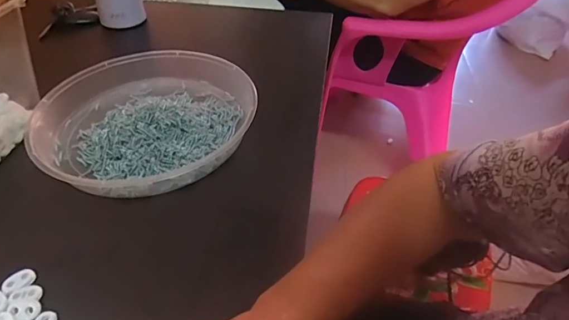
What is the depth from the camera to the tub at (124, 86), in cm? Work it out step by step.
Opposite edges: (25, 144), (258, 105)
True span across the view ~ 27.7 cm
Apparent span = sqrt((258 - 25)**2 + (144 - 105)**2) = 236 px
Focal length ~ 410 px
Distance from the camera = focal length * true span / apparent span = 410 * 27.7 / 236 = 48.1 cm
